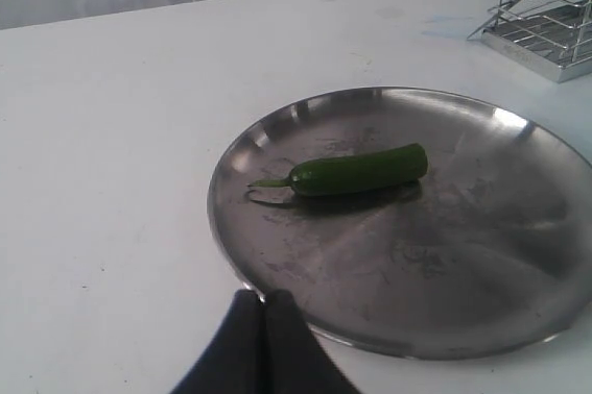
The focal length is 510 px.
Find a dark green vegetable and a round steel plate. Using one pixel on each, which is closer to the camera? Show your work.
Dark green vegetable: at (360, 172), depth ≈ 35.9 cm
Round steel plate: at (463, 263), depth ≈ 31.2 cm
Compare the depths: 31.2 < 35.9
Closer: round steel plate
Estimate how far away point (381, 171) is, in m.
0.36
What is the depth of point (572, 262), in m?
0.30
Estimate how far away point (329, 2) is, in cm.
66.9
